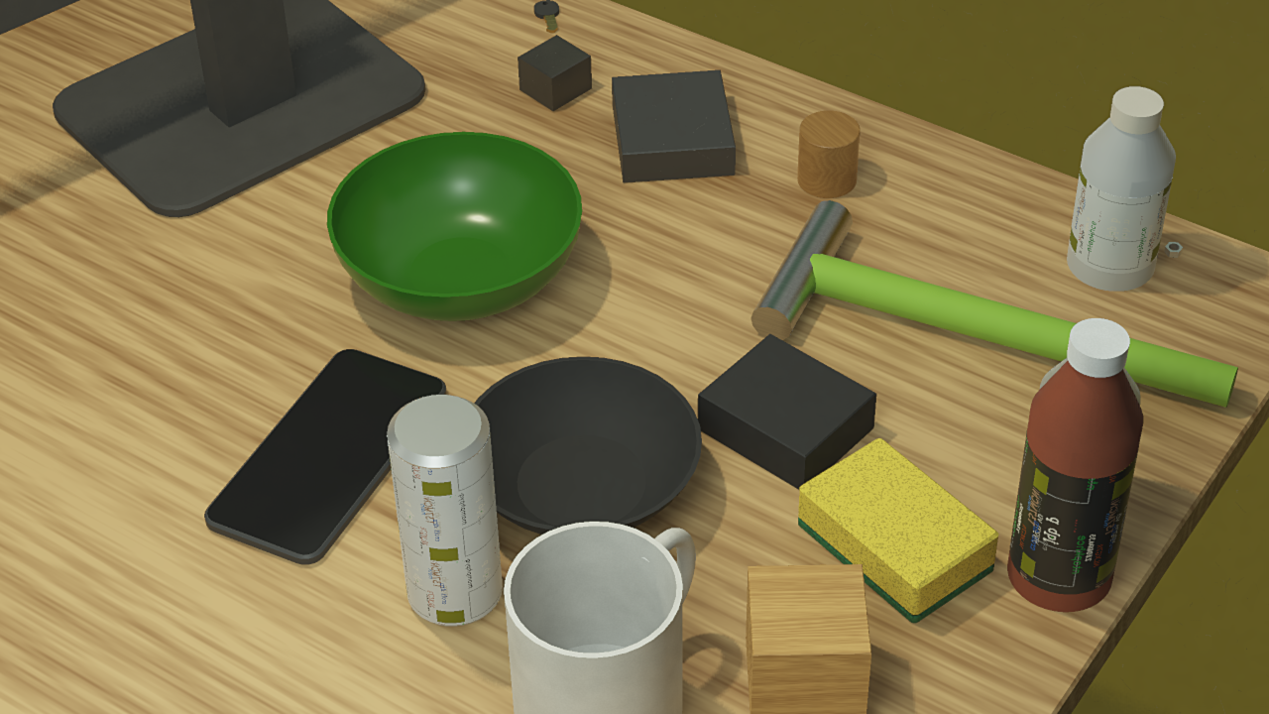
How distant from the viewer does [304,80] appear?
5.329ft

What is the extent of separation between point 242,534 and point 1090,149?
0.560m

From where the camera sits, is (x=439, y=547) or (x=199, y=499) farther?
(x=199, y=499)

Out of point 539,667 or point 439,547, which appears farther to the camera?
point 439,547

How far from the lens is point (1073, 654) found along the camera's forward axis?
4.136 feet

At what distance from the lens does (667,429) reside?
135.9 centimetres

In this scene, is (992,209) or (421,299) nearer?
(421,299)

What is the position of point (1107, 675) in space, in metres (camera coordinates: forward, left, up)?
(2.402, -0.488, -0.329)

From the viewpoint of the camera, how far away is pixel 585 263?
4.910 feet

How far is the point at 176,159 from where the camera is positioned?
1.563 m

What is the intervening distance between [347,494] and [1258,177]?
6.314 ft

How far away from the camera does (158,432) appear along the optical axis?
139.2 centimetres

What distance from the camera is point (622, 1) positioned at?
3.277m

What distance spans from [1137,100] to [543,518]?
438 millimetres

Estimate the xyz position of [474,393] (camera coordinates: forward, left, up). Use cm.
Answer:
(141.2, 9.7, -2.2)

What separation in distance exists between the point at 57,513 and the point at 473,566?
0.267 m

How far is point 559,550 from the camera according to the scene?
120.6cm
